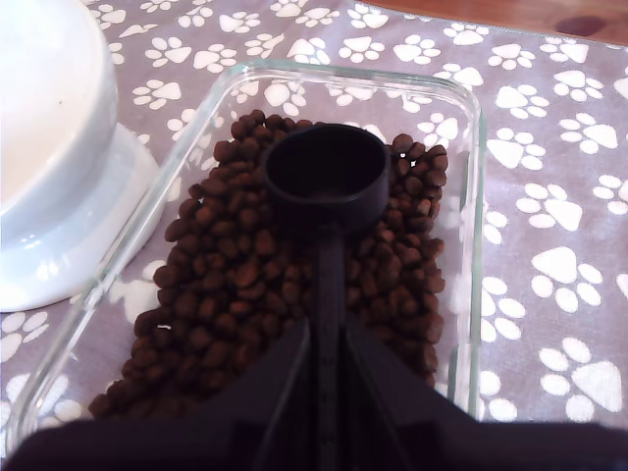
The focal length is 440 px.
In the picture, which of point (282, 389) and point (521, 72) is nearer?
point (282, 389)

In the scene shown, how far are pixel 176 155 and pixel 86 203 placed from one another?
5.4 cm

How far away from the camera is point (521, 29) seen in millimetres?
331

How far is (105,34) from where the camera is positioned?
13.61 inches

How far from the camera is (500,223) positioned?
0.223 metres

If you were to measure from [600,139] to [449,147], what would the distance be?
0.282 ft

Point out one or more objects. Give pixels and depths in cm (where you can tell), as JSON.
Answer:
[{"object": "cat food", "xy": [235, 285], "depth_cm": 15.8}, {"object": "glass dish", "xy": [470, 246]}, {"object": "spoon", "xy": [326, 176], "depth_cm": 17.5}]

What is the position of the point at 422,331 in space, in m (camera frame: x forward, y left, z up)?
(0.142, -0.033, -0.030)

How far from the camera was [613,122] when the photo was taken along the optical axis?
0.870 ft

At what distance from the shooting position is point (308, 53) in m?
0.317

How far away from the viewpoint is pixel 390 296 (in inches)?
6.11

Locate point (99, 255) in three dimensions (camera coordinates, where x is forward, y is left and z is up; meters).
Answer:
(0.208, 0.103, -0.008)

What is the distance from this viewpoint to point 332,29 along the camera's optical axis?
0.333 m

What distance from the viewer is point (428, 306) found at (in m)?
0.148

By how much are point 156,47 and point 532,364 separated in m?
0.320

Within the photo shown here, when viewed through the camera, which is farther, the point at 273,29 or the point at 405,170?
the point at 273,29

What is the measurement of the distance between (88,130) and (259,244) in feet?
0.253

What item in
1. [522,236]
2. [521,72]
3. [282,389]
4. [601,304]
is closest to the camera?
[282,389]
